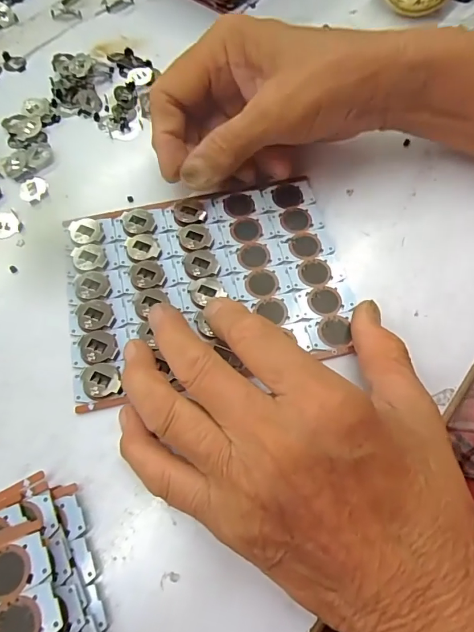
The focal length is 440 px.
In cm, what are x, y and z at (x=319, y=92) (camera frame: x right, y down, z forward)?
(4.0, -10.8, 21.1)

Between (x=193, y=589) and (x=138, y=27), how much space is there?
14.90 inches

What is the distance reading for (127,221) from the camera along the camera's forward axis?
9.92 inches

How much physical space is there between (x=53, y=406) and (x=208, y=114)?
0.185 meters

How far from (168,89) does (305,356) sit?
0.164 metres

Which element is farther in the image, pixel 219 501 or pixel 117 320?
pixel 117 320

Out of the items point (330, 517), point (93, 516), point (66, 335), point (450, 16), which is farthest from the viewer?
point (450, 16)

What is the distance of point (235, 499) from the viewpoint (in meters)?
0.159

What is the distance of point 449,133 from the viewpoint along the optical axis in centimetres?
25.0

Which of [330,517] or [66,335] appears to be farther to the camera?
[66,335]

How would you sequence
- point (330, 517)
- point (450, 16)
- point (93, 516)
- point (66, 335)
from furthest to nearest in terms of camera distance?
point (450, 16), point (66, 335), point (93, 516), point (330, 517)

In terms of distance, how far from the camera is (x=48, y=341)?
0.226 meters

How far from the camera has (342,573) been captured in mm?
154

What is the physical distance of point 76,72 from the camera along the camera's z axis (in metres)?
0.308

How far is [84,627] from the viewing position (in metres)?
0.167

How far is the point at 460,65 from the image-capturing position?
0.218 meters

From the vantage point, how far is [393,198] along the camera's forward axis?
269 millimetres

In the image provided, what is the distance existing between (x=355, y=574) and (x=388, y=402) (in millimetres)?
67

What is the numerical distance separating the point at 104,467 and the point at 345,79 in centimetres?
21.7

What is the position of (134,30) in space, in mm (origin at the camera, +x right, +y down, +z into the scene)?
(-80, -222, 339)

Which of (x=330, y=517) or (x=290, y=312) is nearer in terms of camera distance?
(x=330, y=517)

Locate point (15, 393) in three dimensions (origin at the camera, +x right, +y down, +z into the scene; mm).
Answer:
(-109, 38, 215)

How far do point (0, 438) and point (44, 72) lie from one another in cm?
25.7
